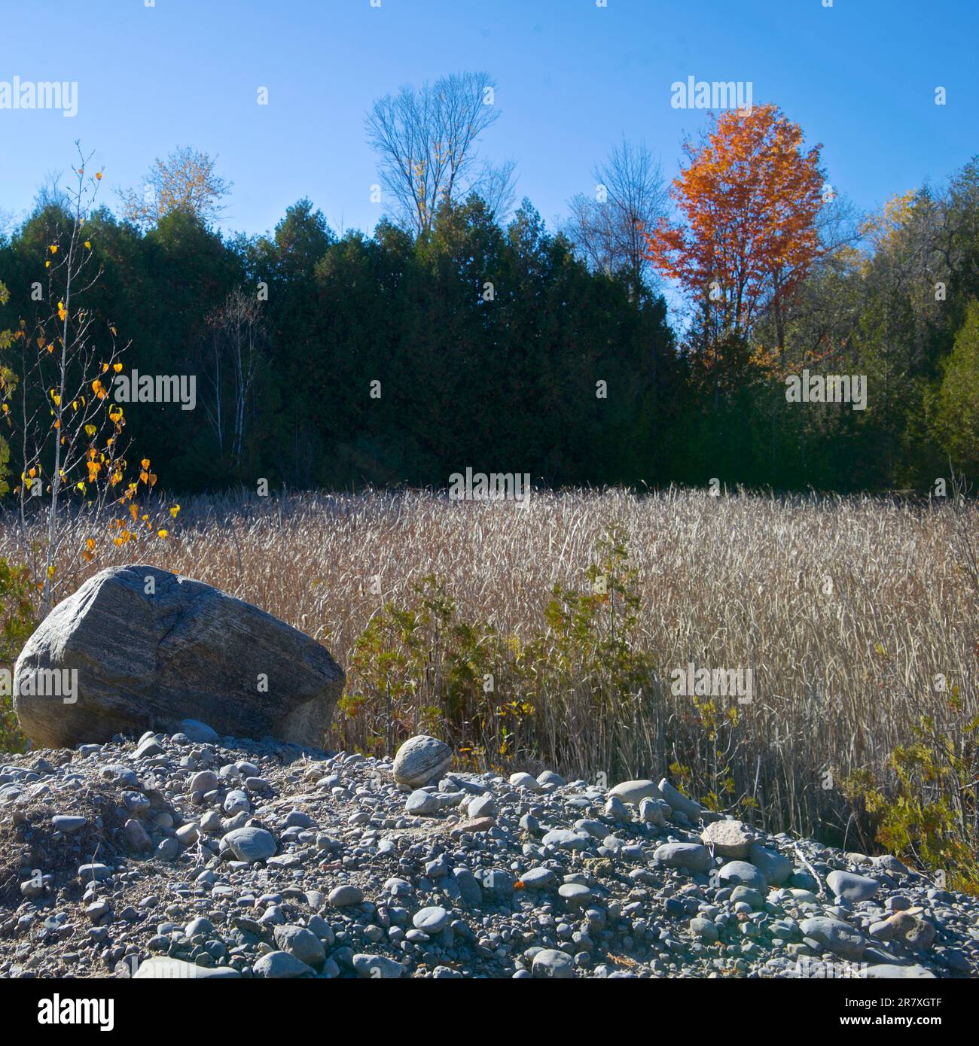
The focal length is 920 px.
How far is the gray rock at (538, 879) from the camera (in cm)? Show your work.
Edge pixels: (519, 880), (556, 878)
True span ~ 9.5 cm
Span in pixels = sqrt((556 - 519)**2 + (880 - 878)**2) = 37 px
Depth = focal length * true span / span in pixels = 920 * 9.5 / 37 = 236.2 cm
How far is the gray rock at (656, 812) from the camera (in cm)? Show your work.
Edge pixels: (638, 806), (668, 816)
True span ~ 9.5 cm
Span in pixels = sqrt((668 - 638)**2 + (816 - 806)**2) = 32 px
Depth = focal length * true span / span in pixels = 920 * 9.5 / 32 = 273.1 cm
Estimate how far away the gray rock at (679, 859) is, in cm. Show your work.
Edge pixels: (654, 851), (712, 860)
True span ~ 16.5 cm
Span in pixels = sqrt((712 - 654)**2 + (860 - 851)**2) = 59 px
Depth = focal length * true span / span in pixels = 920 * 16.5 / 59 = 257.3 cm
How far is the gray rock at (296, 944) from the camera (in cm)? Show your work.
Edge pixels: (274, 928), (326, 957)
True span ~ 13.4 cm
Span in pixels = sqrt((326 - 274)**2 + (957 - 928)**2) = 60 px
Depth = focal length * true span / span in pixels = 920 * 13.4 / 60 = 205.5 cm
